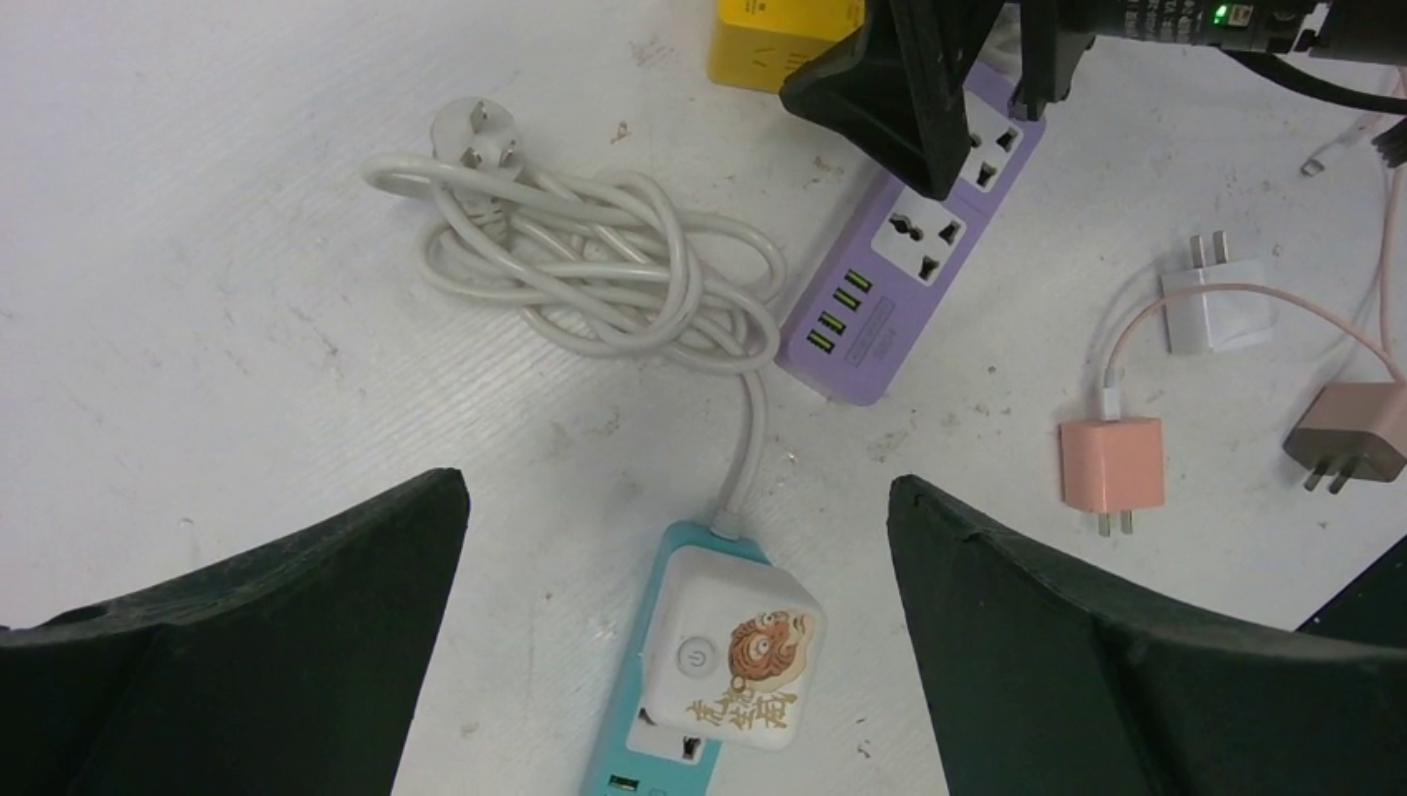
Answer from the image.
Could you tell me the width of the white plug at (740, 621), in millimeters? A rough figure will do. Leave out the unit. 60
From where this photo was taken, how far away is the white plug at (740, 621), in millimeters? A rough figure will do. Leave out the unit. 252
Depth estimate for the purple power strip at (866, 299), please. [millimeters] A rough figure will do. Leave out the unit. 315
